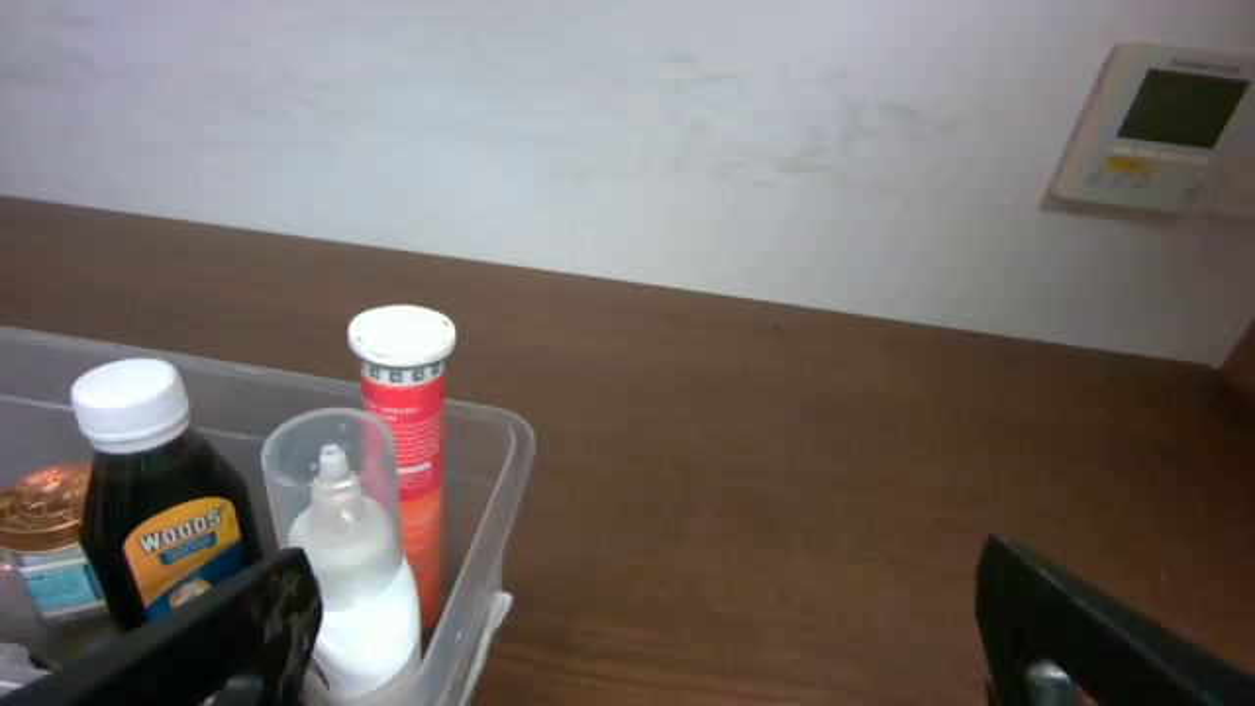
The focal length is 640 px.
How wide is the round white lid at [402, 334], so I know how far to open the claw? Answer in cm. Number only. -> 3.4
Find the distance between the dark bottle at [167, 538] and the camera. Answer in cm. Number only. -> 22.6
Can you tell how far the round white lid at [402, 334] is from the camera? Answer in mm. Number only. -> 213
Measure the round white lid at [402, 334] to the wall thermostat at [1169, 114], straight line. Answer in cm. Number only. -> 62.7
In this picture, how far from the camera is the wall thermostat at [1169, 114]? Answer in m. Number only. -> 0.512
